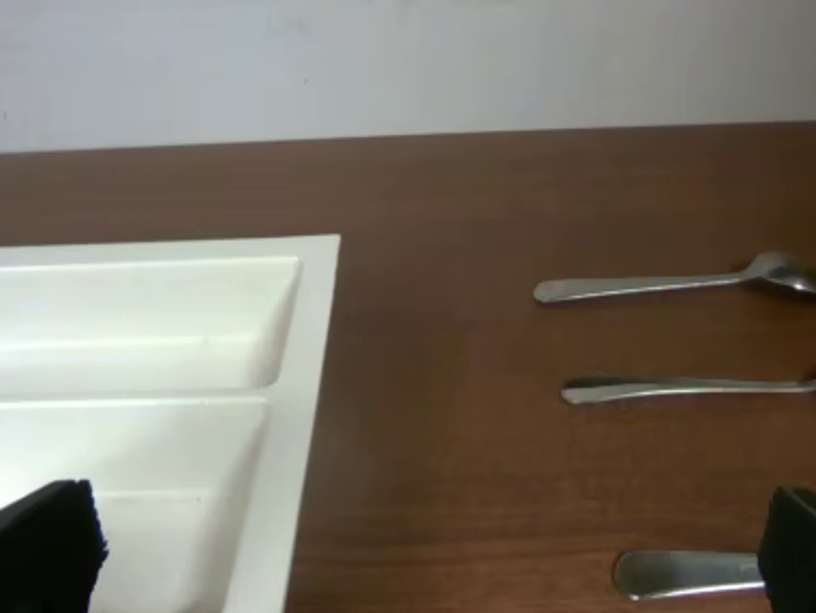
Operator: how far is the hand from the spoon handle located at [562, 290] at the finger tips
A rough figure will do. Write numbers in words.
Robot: thirty-three centimetres
